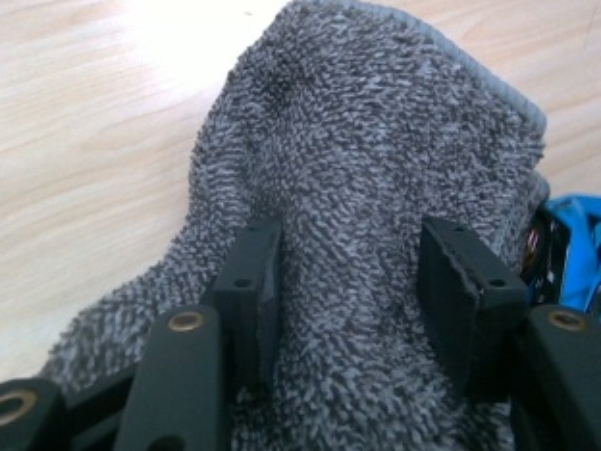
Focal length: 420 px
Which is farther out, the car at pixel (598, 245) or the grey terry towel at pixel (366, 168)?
The car is farther.
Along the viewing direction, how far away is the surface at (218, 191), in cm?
It's about 10.0 centimeters away.
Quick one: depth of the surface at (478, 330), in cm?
The camera is 6.7 centimeters from the surface at (478, 330).
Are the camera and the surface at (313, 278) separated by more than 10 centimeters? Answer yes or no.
no
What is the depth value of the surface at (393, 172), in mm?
Looks like 94 millimeters.
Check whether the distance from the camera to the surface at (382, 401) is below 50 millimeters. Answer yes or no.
no
